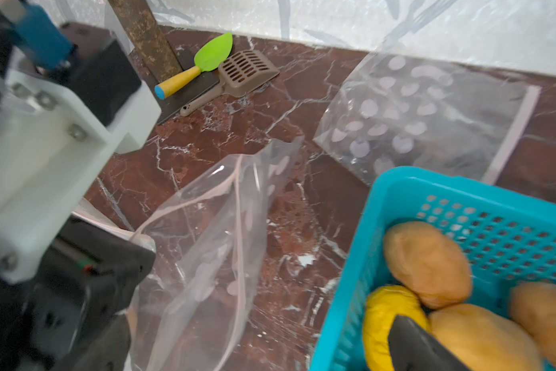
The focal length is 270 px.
Is the yellow potato at (426, 260) leftward or rightward of the gripper?
Answer:
Right
How far sideways must you move the gripper to be aligned with the teal basket at (525, 238)? I need it in cm. No need to be exact.
Answer:
24 centimeters to the right
How far ahead along the tool axis is the yellow potato at (426, 260) from the TCP? I need it in cm. No need to be exact.
Answer:
13 centimeters
Along the tool's pointing axis, how far past the tip is the teal basket at (525, 238)? I need it in cm. No need to be exact.
Answer:
13 centimeters
